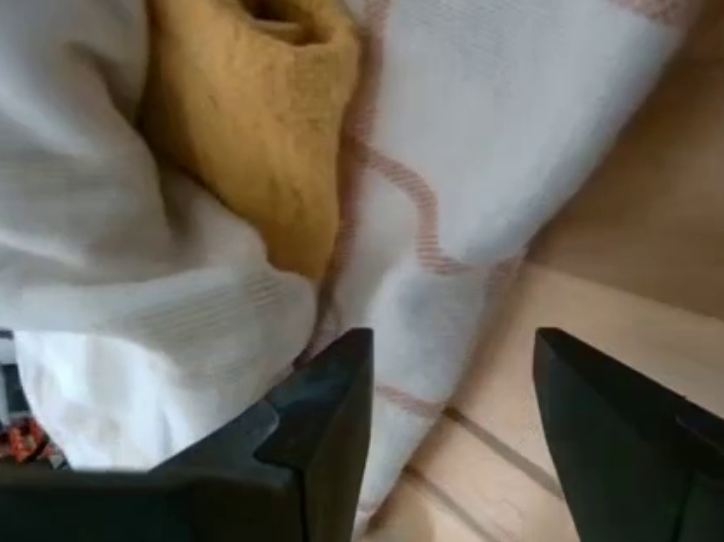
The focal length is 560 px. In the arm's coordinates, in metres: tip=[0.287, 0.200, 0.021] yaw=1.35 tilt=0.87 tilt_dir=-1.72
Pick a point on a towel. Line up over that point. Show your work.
Towel: at (66, 238)
Where the gripper would land: (559, 300)
Gap right in the image ≈ -0.071 m
Gap up in the image ≈ 0.014 m
Image right, in the arm's axes = (cos(yaw), sin(yaw)) = (cos(1.35), sin(1.35)) = (0.219, 0.976)
Image up, in the arm's axes = (-sin(yaw), cos(yaw)) = (-0.976, 0.219)
Move = gap right × image right + gap up × image up = -0.071 × (0.219, 0.976) + 0.014 × (-0.976, 0.219) = (-0.029, -0.066) m
Goal = tip + move = (0.287, 0.200) + (-0.029, -0.066) = (0.258, 0.134) m
Length of the move = √((-0.029)² + (-0.066)²) = 0.072 m
Lined up already (within 0.02 m)? 0.072 ≥ 0.02, so no
